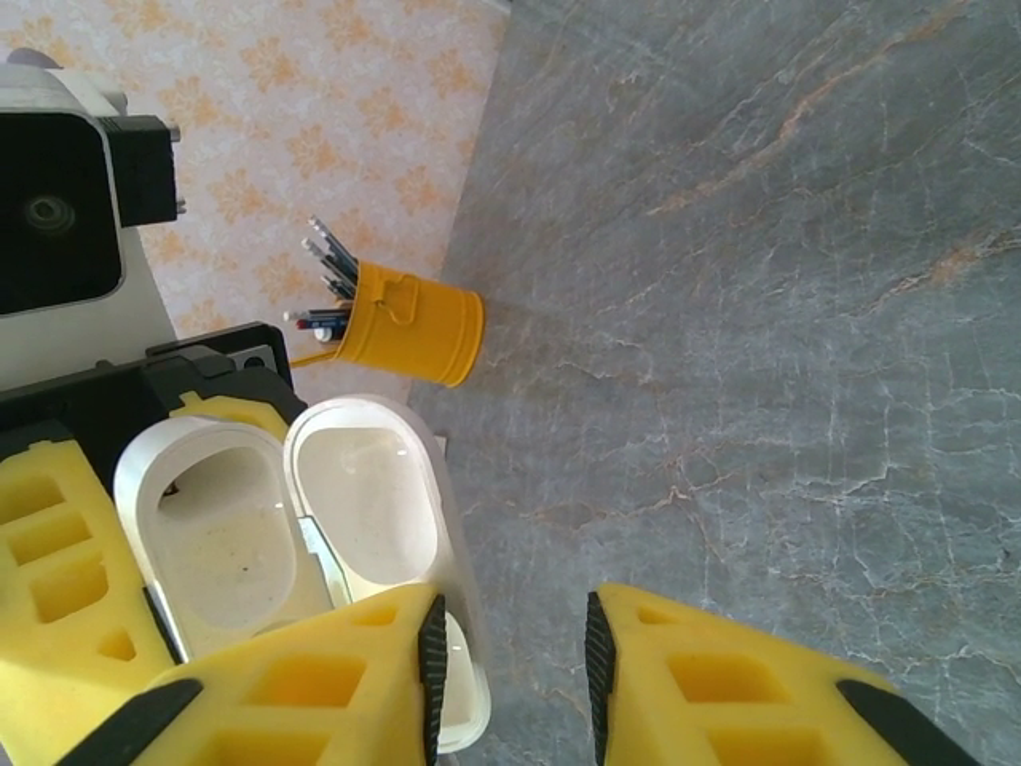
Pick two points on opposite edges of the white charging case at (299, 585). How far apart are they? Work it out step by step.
True span ≈ 4.5 cm
Edges: (155, 604), (470, 564)
Span in pixels = √((470 − 155)² + (604 − 564)²) = 318 px
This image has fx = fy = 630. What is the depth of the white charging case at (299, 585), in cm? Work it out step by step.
Distance from the camera = focal length × true span / span in pixels = 630 × 4.5 / 318 = 8.9 cm
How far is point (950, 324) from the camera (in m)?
0.207
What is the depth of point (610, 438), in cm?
36.0
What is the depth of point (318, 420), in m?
0.089
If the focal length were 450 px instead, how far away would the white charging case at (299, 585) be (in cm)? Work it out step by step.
Distance from the camera = focal length × true span / span in pixels = 450 × 4.5 / 318 = 6.4 cm
